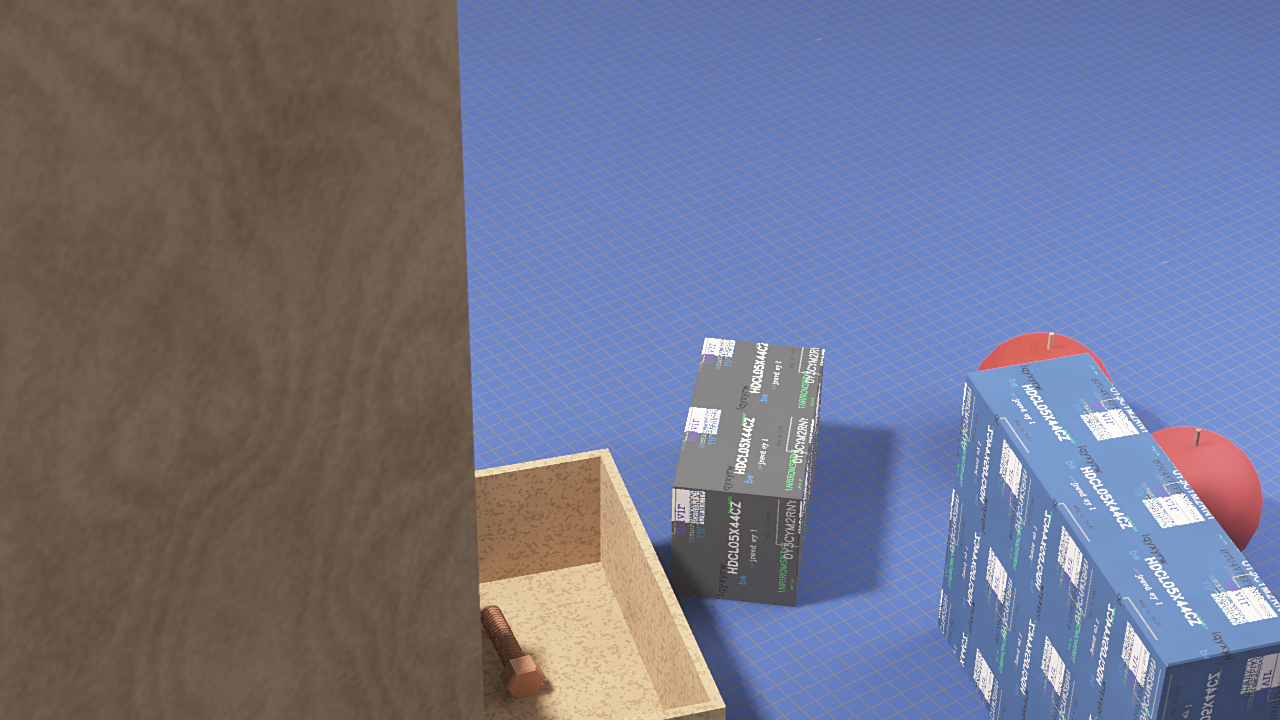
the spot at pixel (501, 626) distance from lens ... 1.20 m.
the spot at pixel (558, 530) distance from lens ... 1.24 m.
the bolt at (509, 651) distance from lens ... 1.18 m.
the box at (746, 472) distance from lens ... 1.21 m.
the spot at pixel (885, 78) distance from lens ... 1.71 m.
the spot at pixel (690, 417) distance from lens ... 1.25 m.
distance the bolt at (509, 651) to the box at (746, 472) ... 0.15 m.
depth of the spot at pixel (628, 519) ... 1.18 m.
